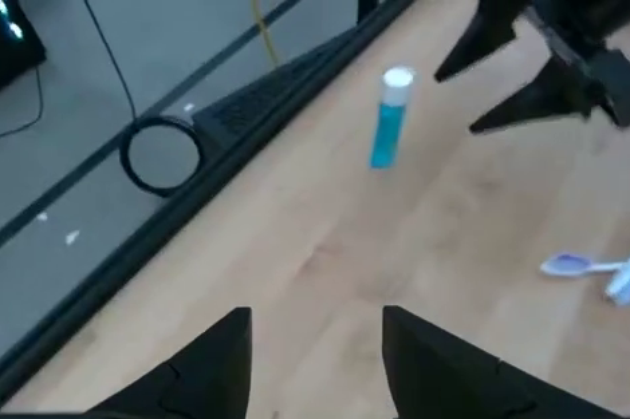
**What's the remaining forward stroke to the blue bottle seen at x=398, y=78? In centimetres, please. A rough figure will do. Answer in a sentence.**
Along where the gripper points, the separation between its tips and the blue bottle seen at x=398, y=78 is 27 cm.

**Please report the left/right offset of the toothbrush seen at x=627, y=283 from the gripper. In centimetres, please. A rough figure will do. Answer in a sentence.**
Lining my fingers up with the toothbrush seen at x=627, y=283 takes a sideways move of 24 cm right.

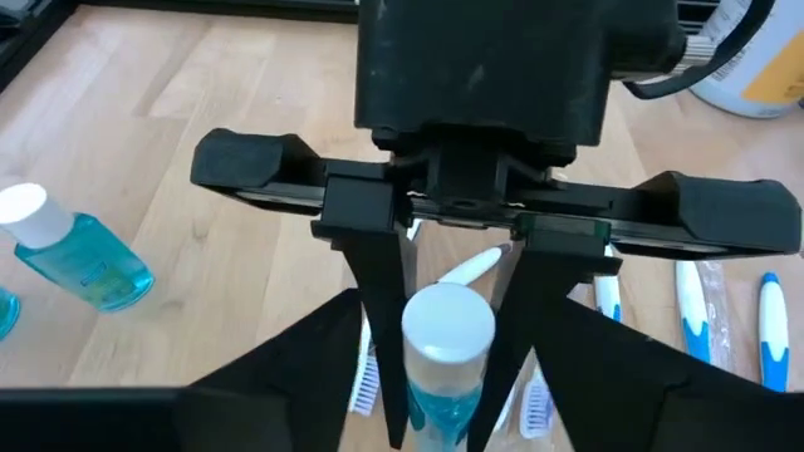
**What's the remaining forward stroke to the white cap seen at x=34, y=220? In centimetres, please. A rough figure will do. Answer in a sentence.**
Along where the gripper points, the separation between its tips and the white cap seen at x=34, y=220 is 7 cm.

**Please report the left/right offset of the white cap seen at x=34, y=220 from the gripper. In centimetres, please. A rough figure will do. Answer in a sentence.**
Lining my fingers up with the white cap seen at x=34, y=220 takes a sideways move of 17 cm left.

